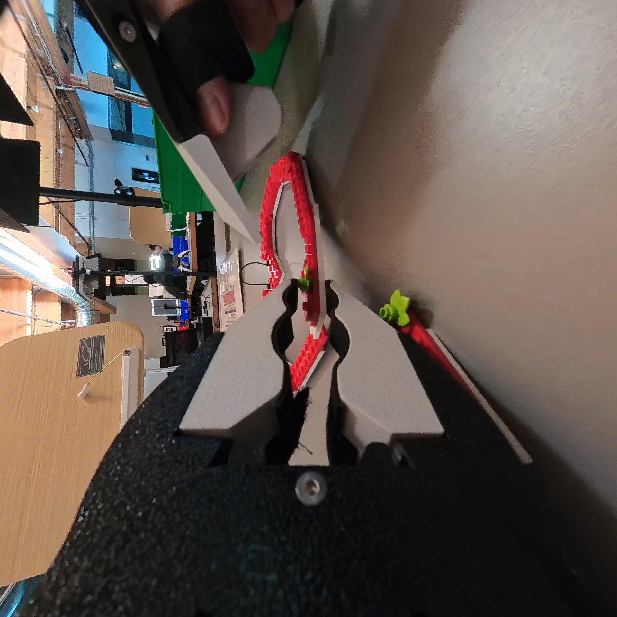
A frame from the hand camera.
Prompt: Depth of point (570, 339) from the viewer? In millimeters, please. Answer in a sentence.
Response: Along the camera's viewing axis, point (570, 339) is 67 mm out.

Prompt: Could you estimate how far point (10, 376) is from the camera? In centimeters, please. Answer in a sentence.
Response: From the viewpoint of this photo, point (10, 376) is 42.3 cm away.

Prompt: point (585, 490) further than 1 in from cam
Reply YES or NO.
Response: YES

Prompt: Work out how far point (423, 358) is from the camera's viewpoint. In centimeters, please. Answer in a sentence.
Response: Point (423, 358) sits 8.4 cm from the camera.

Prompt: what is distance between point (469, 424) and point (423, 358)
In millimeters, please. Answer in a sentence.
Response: Point (423, 358) lies at a distance from point (469, 424) of about 23 mm.

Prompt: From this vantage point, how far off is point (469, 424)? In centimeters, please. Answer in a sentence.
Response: Relative to the camera, point (469, 424) sits at a depth of 6.5 cm.

